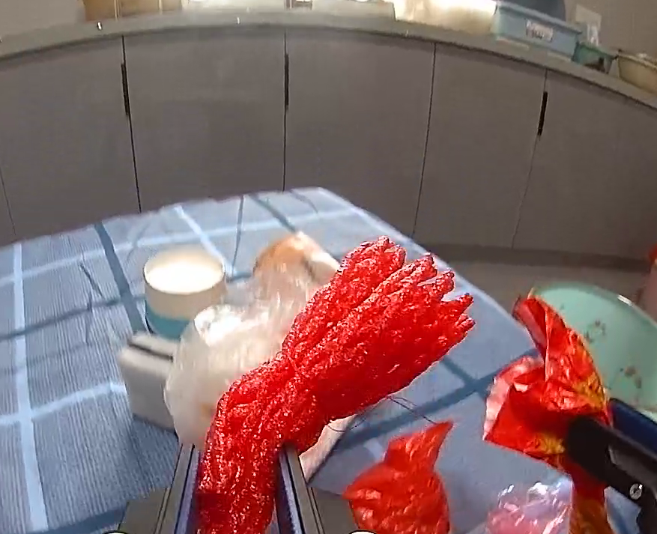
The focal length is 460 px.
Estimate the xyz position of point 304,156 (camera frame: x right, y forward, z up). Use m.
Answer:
(-0.060, 1.298, 0.315)

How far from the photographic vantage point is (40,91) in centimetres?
103.0

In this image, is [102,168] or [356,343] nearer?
[356,343]

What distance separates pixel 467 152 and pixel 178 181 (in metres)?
0.87

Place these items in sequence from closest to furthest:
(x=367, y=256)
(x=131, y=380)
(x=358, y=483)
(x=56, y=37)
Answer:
(x=367, y=256) < (x=358, y=483) < (x=131, y=380) < (x=56, y=37)

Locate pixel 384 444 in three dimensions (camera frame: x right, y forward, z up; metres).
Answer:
(0.039, 0.278, -0.110)

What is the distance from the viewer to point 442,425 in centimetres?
22.3

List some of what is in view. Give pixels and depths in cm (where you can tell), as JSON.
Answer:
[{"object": "red net bag", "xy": [332, 377]}, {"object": "pink scrap", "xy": [527, 519], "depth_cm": 21.1}, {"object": "white sponge", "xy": [148, 380], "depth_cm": 24.5}, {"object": "cup", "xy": [182, 290], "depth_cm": 26.1}, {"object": "small red bag", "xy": [407, 496], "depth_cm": 20.1}]

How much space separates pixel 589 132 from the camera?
1.40 metres

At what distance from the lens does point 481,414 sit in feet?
1.01

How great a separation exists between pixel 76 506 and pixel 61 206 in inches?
48.62

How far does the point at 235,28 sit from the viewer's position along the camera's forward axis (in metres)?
1.08

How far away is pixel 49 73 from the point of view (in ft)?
3.33

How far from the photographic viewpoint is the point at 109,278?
406 mm

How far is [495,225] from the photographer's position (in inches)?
60.19

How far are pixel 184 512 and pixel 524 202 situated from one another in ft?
5.31

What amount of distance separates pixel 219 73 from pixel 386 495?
1165 millimetres

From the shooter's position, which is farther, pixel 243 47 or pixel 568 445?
pixel 243 47
